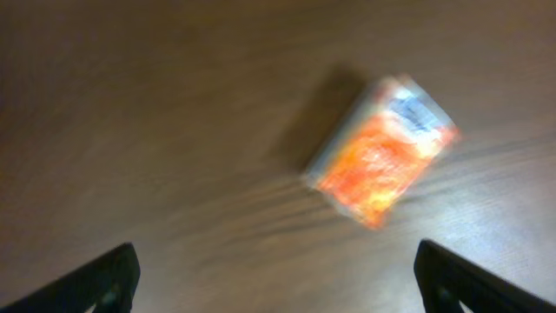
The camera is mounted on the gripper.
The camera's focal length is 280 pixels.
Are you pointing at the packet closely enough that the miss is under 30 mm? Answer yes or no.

no

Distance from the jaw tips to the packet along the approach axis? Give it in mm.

75 mm

